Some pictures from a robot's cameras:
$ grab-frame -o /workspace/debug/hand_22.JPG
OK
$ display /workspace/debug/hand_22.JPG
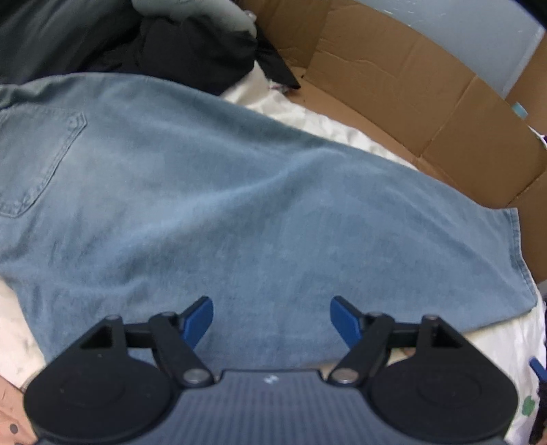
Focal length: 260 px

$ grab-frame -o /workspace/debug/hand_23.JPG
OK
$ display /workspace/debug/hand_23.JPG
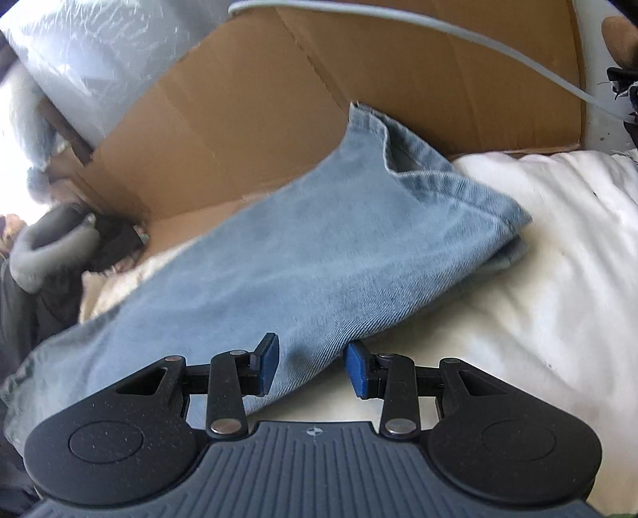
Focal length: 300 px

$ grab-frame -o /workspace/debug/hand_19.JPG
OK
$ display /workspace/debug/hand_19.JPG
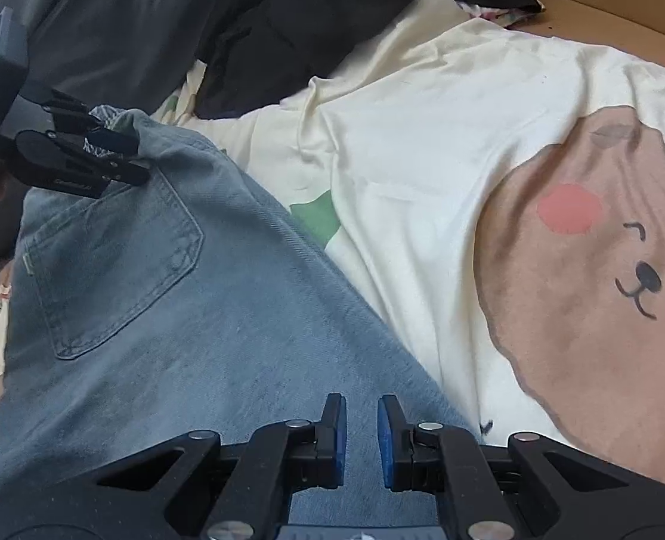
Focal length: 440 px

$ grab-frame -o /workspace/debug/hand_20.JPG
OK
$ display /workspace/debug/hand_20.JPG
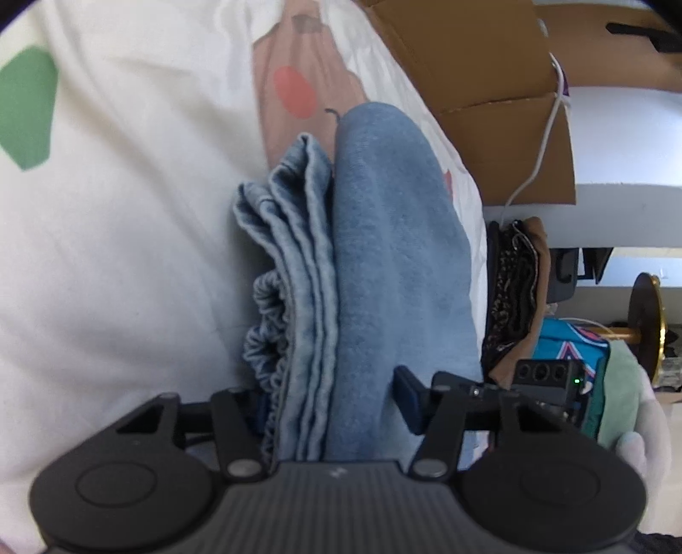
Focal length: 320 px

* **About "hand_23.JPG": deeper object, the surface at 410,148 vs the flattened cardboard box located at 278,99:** the flattened cardboard box located at 278,99
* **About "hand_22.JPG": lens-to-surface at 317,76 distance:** 46.8 cm
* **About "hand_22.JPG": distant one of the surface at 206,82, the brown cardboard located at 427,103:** the brown cardboard located at 427,103
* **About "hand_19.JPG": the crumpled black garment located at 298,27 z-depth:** 38.8 cm
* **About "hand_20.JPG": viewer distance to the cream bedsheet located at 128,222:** 9.3 cm
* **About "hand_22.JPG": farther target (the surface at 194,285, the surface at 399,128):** the surface at 399,128
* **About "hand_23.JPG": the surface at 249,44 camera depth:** 21.4 cm
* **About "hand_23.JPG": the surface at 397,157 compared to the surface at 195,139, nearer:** the surface at 397,157
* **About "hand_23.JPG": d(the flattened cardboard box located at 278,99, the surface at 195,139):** 14.9 cm
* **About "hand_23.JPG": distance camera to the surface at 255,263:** 25.7 cm
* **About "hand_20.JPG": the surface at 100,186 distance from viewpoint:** 8.2 cm
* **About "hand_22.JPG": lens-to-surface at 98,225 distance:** 17.6 cm
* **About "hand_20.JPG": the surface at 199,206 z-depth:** 11.7 cm
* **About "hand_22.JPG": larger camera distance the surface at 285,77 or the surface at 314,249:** the surface at 285,77
